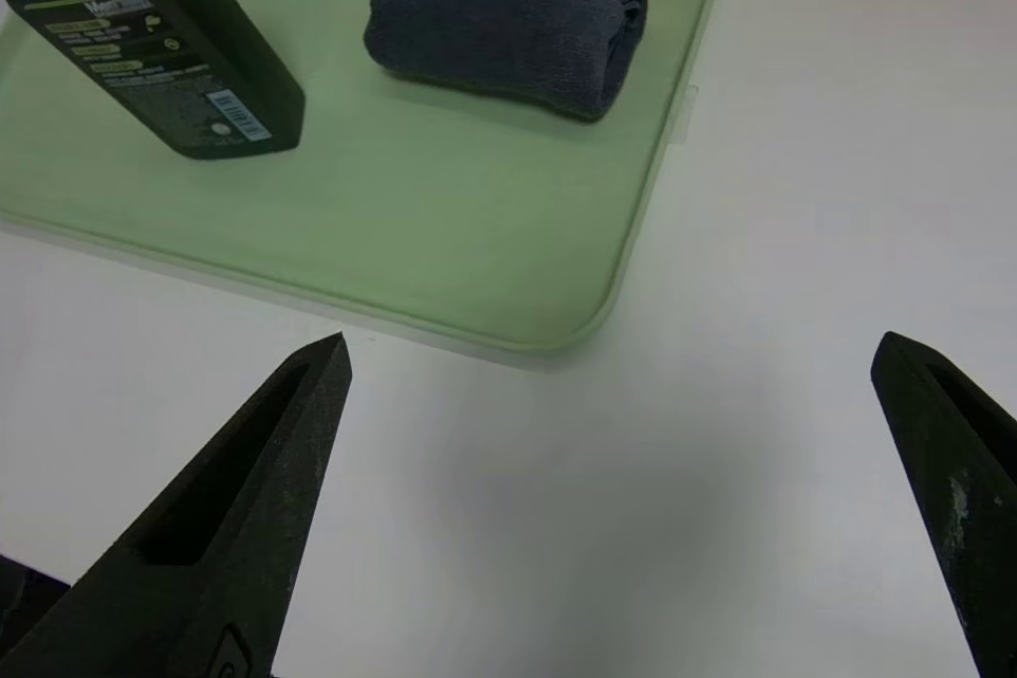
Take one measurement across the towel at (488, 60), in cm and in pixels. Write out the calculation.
Actual span: about 11.3 cm
Endpoints: (375, 60), (630, 60)
Span in the image = 630 - 375 = 255 px
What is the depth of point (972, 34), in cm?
28.1
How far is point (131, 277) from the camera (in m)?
0.324
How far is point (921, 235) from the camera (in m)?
0.260
